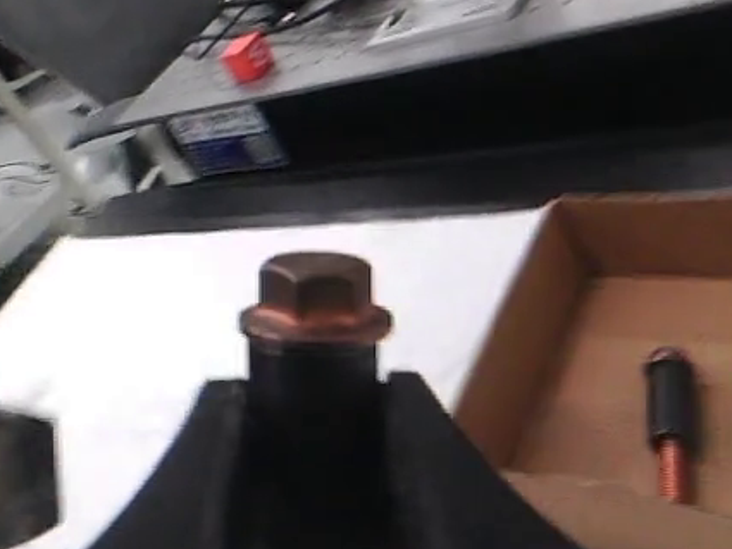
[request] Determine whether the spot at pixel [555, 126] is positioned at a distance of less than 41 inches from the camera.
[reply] Yes
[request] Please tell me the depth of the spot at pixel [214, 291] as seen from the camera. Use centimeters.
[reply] 61.3 centimeters
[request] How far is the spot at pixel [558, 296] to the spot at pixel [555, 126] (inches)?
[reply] 7.0 inches
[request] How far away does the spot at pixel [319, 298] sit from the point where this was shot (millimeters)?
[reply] 105 millimeters
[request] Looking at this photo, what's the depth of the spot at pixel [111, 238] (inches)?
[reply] 29.9 inches
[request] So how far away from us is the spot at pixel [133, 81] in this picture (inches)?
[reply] 57.7 inches
